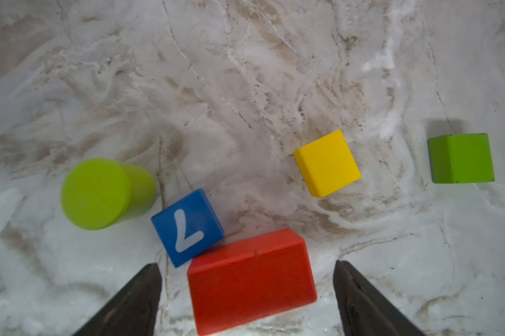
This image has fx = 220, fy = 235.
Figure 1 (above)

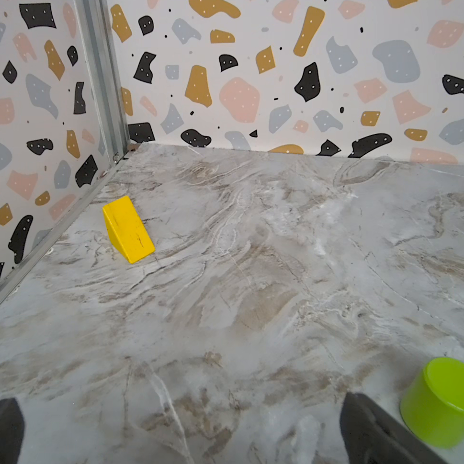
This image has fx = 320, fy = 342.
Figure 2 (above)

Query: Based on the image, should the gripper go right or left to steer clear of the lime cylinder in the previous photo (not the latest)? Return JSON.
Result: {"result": "right"}
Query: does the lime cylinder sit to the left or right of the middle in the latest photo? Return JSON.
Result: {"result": "right"}
